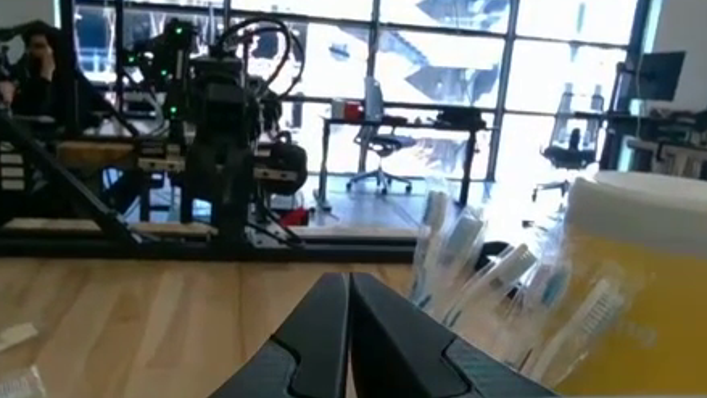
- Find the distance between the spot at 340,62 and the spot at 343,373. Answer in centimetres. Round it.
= 472
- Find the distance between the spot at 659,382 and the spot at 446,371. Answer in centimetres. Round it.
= 29
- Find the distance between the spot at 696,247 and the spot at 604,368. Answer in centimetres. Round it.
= 8
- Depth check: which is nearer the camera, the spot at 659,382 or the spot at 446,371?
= spot at 446,371
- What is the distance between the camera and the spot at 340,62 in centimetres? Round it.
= 462
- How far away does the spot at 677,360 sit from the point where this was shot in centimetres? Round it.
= 29
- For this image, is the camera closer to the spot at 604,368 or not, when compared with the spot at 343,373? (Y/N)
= N
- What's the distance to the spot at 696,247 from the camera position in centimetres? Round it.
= 28
